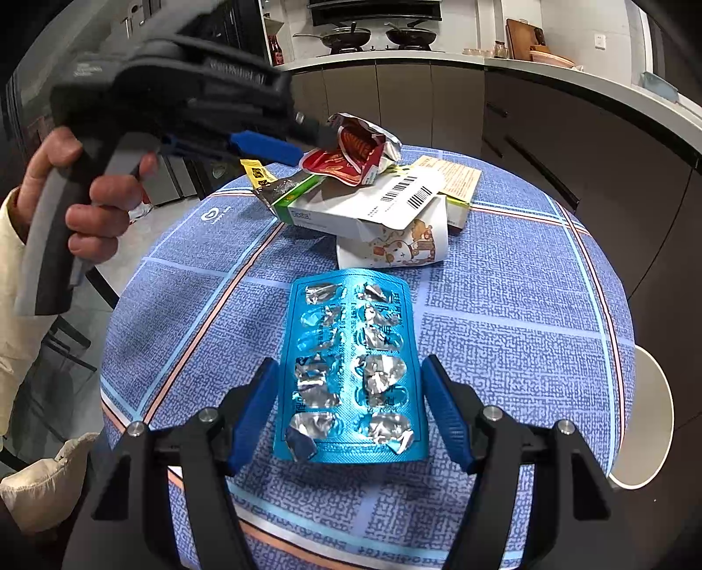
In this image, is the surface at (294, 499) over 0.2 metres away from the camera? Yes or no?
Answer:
No.
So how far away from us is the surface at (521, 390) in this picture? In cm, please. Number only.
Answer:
13.3
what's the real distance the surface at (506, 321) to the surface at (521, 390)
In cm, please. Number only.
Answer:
5.1
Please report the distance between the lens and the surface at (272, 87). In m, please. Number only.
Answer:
0.093
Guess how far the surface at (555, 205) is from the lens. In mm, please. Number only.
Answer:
261
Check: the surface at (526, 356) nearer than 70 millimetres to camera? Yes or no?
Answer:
No.
